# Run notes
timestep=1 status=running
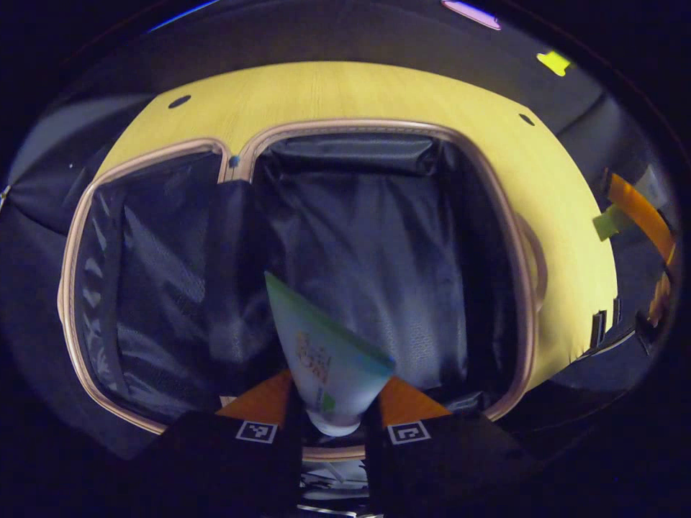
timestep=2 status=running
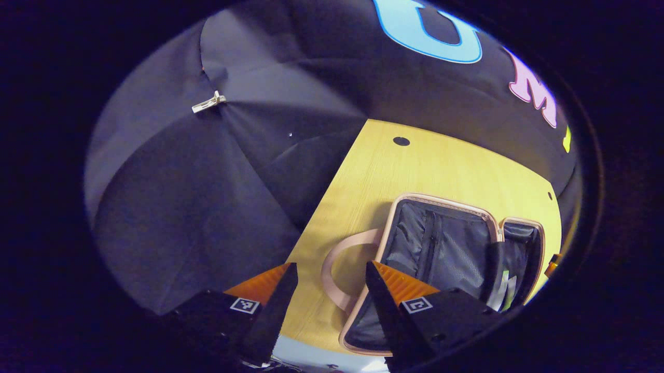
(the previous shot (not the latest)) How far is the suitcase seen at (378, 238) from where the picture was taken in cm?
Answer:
23.5 centimetres
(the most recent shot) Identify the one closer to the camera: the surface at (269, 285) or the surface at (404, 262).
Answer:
the surface at (269, 285)
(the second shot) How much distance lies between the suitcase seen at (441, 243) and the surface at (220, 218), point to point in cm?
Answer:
50.9 centimetres
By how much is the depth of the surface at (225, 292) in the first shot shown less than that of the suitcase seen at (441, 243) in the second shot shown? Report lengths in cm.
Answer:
6.8 centimetres
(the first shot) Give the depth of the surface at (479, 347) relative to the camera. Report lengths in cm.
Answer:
19.9 centimetres
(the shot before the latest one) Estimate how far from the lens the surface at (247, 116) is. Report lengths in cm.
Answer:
27.1 centimetres
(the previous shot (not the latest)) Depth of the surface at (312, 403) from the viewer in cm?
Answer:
8.6 centimetres
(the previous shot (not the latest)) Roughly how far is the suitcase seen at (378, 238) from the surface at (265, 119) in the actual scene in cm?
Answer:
26.3 centimetres
